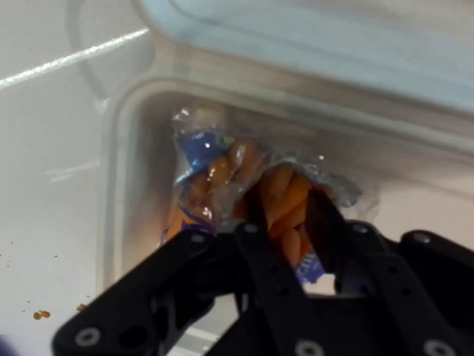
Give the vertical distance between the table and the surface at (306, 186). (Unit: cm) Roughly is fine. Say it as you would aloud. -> two centimetres
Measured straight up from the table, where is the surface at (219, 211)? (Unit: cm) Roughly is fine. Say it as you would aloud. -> four centimetres
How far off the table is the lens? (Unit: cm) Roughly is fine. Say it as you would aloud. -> sixteen centimetres
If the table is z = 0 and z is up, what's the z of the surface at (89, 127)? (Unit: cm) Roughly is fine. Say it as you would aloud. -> zero centimetres
